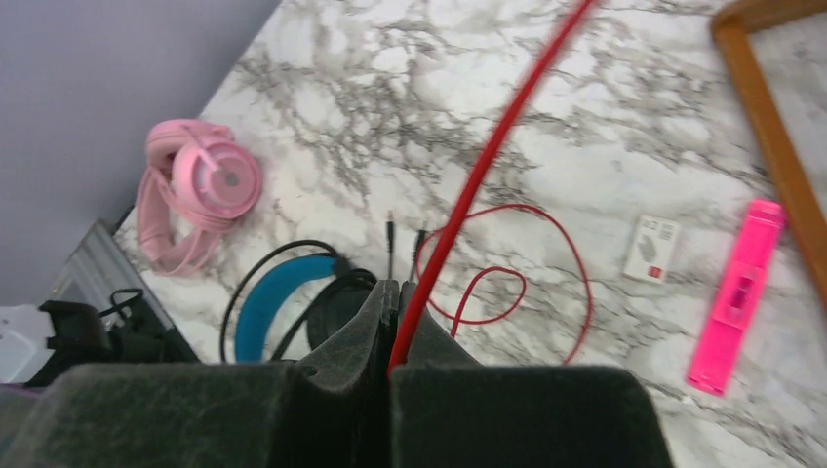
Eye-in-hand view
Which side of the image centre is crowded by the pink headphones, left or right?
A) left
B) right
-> A
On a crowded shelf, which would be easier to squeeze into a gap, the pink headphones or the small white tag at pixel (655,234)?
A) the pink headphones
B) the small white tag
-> B
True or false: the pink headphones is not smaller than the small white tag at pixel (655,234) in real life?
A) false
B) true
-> B
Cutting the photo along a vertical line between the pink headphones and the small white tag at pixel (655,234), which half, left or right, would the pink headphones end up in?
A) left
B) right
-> A
